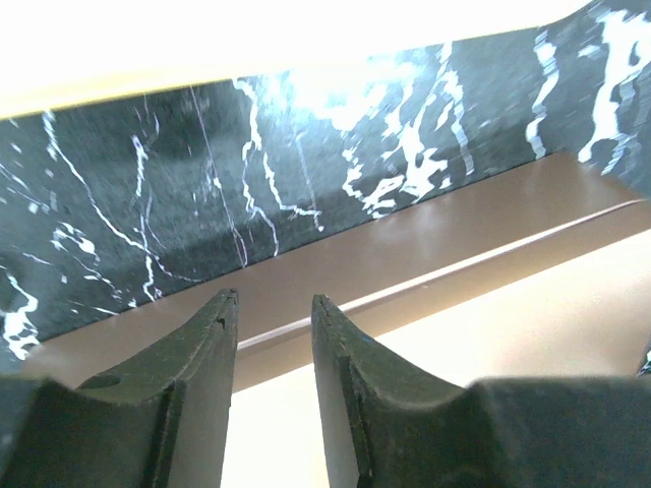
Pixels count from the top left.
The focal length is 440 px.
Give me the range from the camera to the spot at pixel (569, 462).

about 3.1 cm

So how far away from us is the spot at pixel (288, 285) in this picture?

about 20.9 cm

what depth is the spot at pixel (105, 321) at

about 22.4 cm

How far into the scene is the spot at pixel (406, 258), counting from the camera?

about 20.4 cm

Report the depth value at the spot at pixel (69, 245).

about 19.4 cm

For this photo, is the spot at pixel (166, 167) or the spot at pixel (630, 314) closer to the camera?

the spot at pixel (166, 167)

